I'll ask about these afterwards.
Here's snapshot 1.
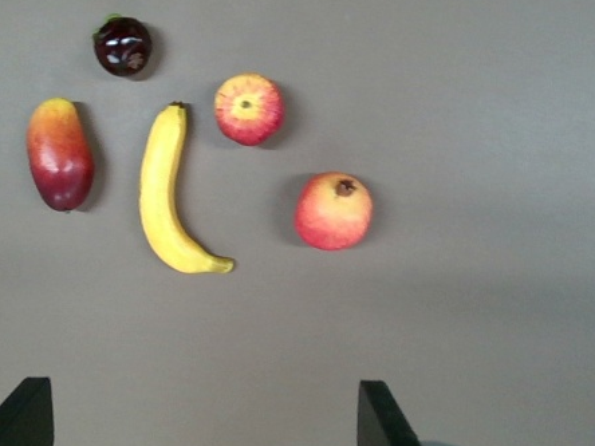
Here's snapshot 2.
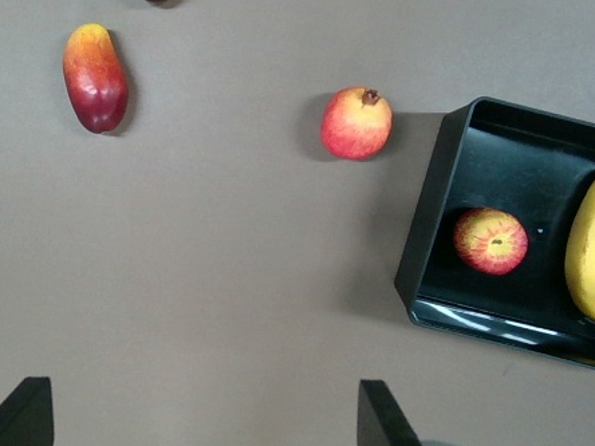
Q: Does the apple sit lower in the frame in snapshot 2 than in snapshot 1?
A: no
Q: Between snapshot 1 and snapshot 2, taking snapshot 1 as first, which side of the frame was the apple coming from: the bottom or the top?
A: the bottom
